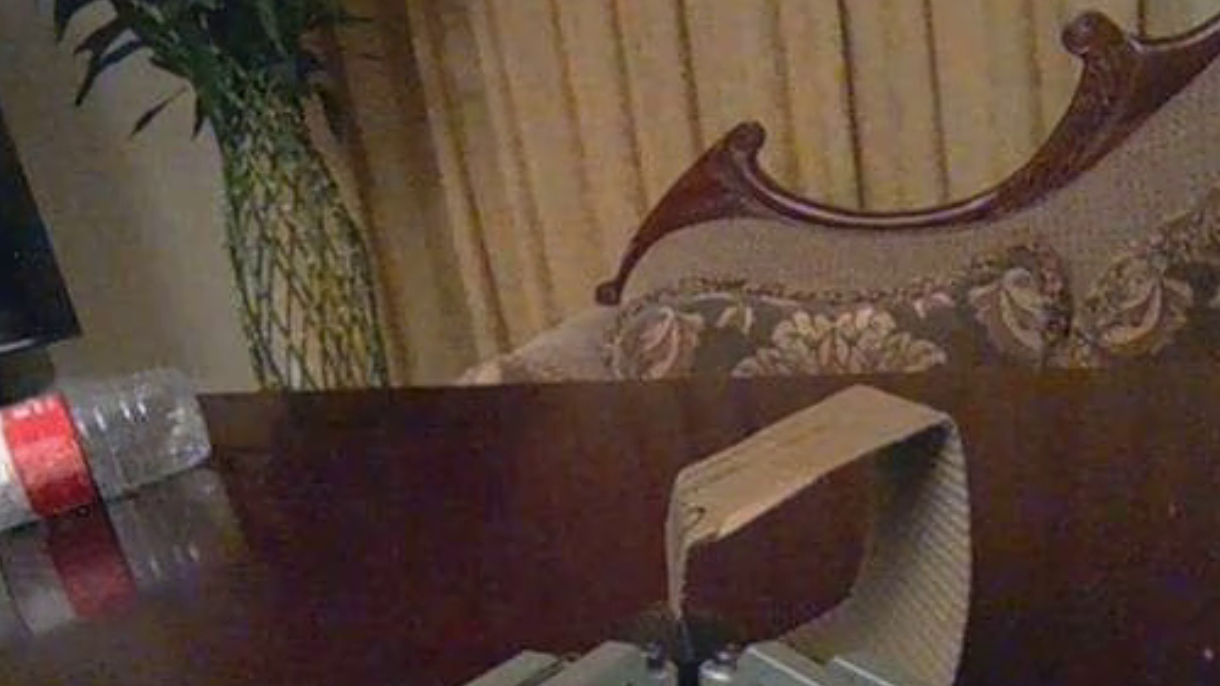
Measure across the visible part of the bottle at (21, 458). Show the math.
Actual span ≈ 6.2 cm
Edges: (7, 409), (39, 517)
Apparent span = √((39 − 7)² + (517 − 409)²) = 113 px
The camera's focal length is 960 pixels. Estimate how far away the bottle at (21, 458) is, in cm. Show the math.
Distance from the camera = focal length × actual span ÷ apparent span = 960 × 6.2 ÷ 113 = 52.7 cm
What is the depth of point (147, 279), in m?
2.68
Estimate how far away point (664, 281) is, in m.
1.77
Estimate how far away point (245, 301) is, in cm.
212.5
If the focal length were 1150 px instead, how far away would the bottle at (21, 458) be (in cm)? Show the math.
Distance from the camera = focal length × actual span ÷ apparent span = 1150 × 6.2 ÷ 113 = 63.1 cm
